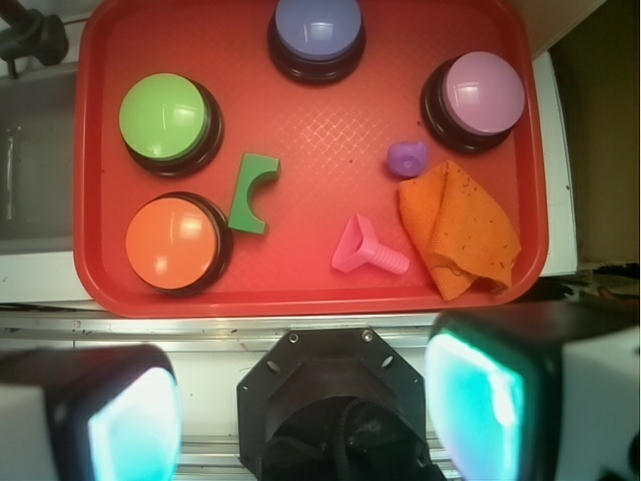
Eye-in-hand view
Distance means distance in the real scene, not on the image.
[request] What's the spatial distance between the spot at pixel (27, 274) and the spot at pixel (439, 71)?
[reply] That's roughly 410 mm.
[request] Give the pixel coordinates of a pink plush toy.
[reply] I can't see the pink plush toy here.
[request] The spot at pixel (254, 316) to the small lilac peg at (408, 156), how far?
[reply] It's about 180 mm.
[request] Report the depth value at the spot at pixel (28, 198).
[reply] About 289 mm.
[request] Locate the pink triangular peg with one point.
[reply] (366, 249)
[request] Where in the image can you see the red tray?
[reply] (301, 286)
